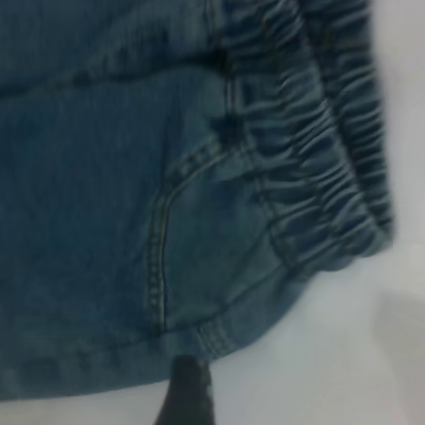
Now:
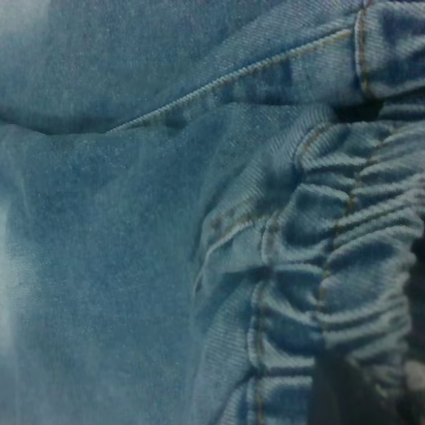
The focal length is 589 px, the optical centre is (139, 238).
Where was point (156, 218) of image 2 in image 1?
[67, 147]
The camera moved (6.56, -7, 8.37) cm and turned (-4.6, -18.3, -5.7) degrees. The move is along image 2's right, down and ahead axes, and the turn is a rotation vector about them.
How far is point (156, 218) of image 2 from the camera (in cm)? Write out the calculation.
Match in image 1: (67, 147)
Lens distortion: small
With the camera's turn undone = (67, 147) rotated by (4.6, 18.3, 5.7) degrees = (269, 98)
Parallax in y = 98 − 218 = -120 px
Pixels from centre = 98 − 238 = -140 px
Depth = (focal length × move down − pixels from centre × move ahead) / parallax = (589 × (-7) − (-140) × 8.37) / (-120) = (-4123 − (-1171.8)) / (-120) = -2951.2 / (-120) = 24.6 cm
